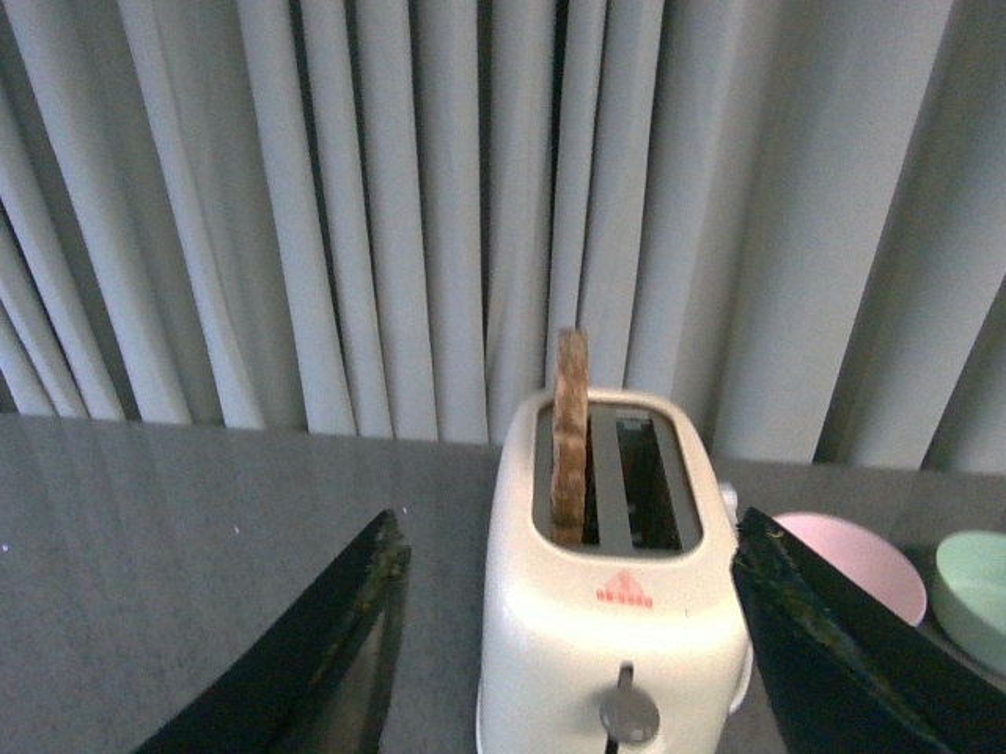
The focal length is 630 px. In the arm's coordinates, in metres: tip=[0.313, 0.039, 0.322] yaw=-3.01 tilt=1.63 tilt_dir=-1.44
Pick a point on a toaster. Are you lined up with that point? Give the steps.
Toaster: pixel (612, 629)
Going straight down, the gripper lands: below the picture
Gap right in the picture: about 0.045 m
Gap up in the picture: about 0.111 m
Picture right, in the arm's axes = (cos(yaw), sin(yaw)) = (cos(-3.01), sin(-3.01)) = (-0.991, -0.131)
Picture up, in the arm's axes = (-sin(yaw), cos(yaw)) = (0.131, -0.991)
Move = gap right * picture right + gap up * picture up = 0.045 * (-0.991, -0.131) + 0.111 * (0.131, -0.991) = (-0.030, -0.116) m
Target = tip + move = (0.313, 0.039) + (-0.030, -0.116) = (0.283, -0.077) m
Distance to move = sqrt((-0.030)^2 + (-0.116)^2) = 0.120 m
Lined up (within 0.02 m)? 0.120 >= 0.02, so no
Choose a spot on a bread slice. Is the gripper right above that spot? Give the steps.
Bread slice: pixel (572, 423)
Going straight down, the gripper lands: below the picture
Gap right in the picture: about 0.032 m
Gap up in the picture: about 0.196 m
Picture right, in the arm's axes = (cos(yaw), sin(yaw)) = (cos(-3.01), sin(-3.01)) = (-0.991, -0.131)
Picture up, in the arm's axes = (-sin(yaw), cos(yaw)) = (0.131, -0.991)
Move = gap right * picture right + gap up * picture up = 0.032 * (-0.991, -0.131) + 0.196 * (0.131, -0.991) = (-0.006, -0.198) m
Target = tip + move = (0.313, 0.039) + (-0.006, -0.198) = (0.307, -0.159) m
Distance to move = sqrt((-0.006)^2 + (-0.198)^2) = 0.198 m
Lined up (within 0.02 m)? 0.198 >= 0.02, so no
